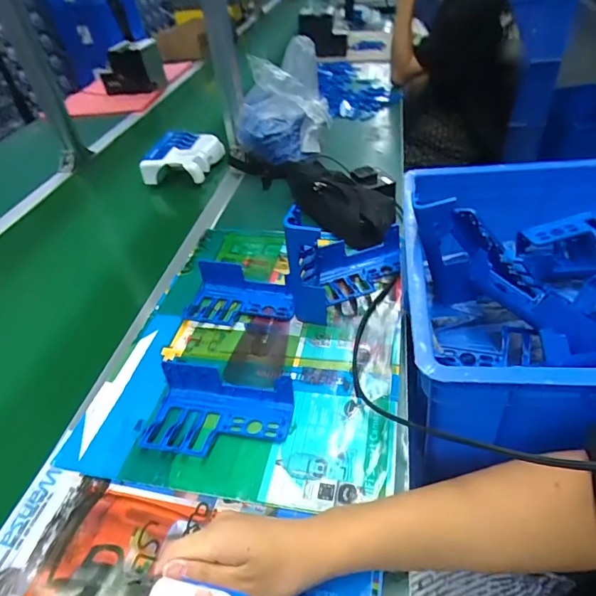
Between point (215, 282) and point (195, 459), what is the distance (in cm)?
28.5

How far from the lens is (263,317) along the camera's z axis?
628 millimetres

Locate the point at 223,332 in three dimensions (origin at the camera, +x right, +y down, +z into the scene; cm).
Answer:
(-10.2, 4.8, 61.0)

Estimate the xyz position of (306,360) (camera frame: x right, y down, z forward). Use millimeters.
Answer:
(10, 80, 561)

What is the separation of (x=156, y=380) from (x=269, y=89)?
654mm

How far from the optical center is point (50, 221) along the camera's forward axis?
1.200 meters

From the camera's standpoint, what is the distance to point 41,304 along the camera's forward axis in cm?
132.3

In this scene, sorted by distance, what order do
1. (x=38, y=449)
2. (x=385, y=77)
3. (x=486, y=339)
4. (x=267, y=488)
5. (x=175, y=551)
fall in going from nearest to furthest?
(x=175, y=551) < (x=267, y=488) < (x=486, y=339) < (x=38, y=449) < (x=385, y=77)

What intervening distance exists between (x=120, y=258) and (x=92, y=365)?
39.7 centimetres

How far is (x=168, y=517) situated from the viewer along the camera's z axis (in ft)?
1.401

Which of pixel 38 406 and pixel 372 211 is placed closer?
pixel 372 211

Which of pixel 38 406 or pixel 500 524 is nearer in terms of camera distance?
pixel 500 524

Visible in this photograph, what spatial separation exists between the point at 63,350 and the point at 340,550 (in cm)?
131.4

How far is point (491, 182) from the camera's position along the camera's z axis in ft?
2.247

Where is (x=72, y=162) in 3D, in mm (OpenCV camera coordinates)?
(-563, -339, 1106)

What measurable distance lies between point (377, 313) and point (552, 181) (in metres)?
0.336

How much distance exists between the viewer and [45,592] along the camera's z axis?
0.385 metres

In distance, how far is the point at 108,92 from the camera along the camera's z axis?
1.554 meters

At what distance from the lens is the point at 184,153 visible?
0.953m

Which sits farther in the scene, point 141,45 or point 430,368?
point 141,45

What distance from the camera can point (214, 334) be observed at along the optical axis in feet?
1.999

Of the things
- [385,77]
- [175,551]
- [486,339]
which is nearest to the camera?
[175,551]

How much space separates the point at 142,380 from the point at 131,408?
45 mm
